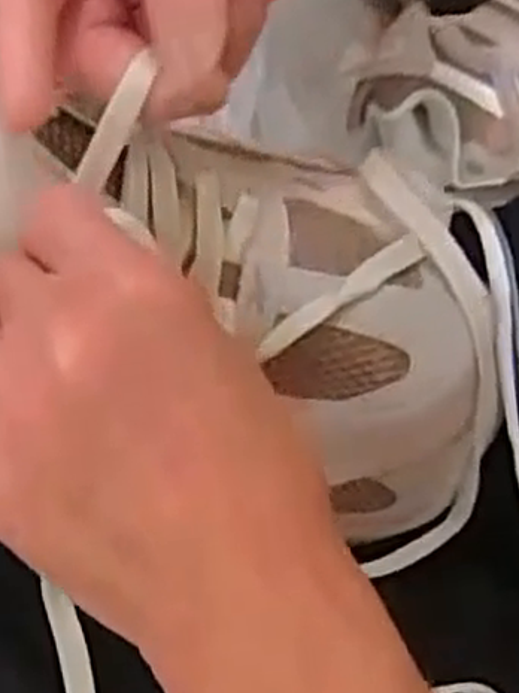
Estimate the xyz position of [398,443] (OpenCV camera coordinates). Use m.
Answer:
(0.044, 0.032, 0.345)

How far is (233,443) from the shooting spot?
8.60 inches

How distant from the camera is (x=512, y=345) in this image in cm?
36.8

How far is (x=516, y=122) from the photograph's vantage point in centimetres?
73.0

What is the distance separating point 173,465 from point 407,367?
131mm

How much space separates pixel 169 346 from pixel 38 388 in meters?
0.029

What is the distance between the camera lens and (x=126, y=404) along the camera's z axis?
0.215m

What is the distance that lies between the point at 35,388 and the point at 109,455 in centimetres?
2.1

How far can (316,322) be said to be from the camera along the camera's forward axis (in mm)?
321

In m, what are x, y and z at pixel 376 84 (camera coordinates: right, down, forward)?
(0.073, -0.167, 0.743)

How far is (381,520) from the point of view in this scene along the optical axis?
0.373 m

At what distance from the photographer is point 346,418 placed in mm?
337

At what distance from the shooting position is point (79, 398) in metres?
0.215

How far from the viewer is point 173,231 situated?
0.312 metres

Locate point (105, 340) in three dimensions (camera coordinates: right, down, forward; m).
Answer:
(-0.032, -0.001, 0.219)

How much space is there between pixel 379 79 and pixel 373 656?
1.900 feet
